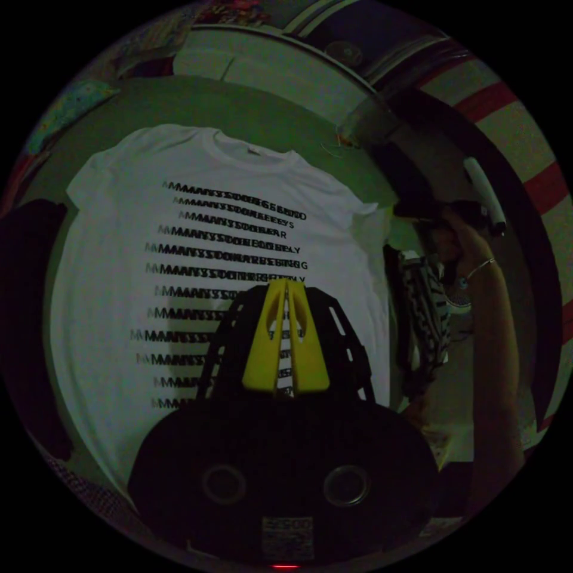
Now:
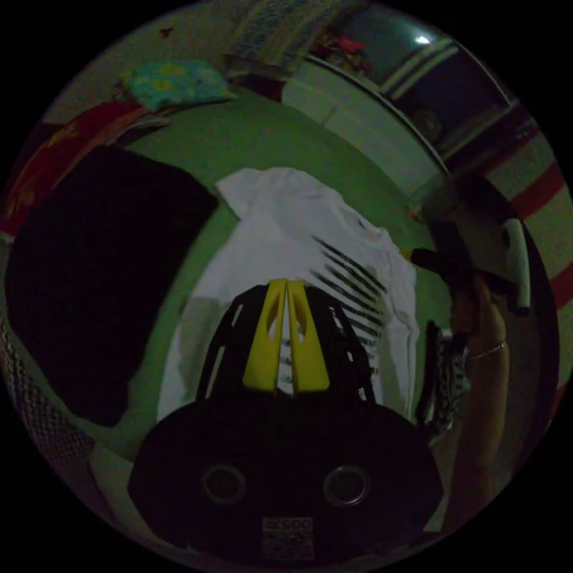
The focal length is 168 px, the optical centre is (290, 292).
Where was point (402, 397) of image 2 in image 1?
[367, 352]
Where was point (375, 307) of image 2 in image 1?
[285, 242]
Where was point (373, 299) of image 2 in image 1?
[278, 233]
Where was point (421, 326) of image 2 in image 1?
[373, 254]
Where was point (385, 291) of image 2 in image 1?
[300, 217]
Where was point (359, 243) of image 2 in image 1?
[246, 171]
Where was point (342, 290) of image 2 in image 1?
[216, 234]
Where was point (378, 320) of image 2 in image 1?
[294, 258]
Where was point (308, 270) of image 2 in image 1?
[156, 226]
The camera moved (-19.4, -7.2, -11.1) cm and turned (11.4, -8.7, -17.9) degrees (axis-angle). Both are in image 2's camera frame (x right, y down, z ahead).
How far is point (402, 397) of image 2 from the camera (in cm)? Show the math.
In image 1: (367, 352)
Lens distortion: too large to triangulate
Depth ≈ 41.9 cm
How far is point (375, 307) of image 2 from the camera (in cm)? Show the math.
In image 1: (285, 242)
Lens distortion: too large to triangulate
Depth ≈ 47.3 cm
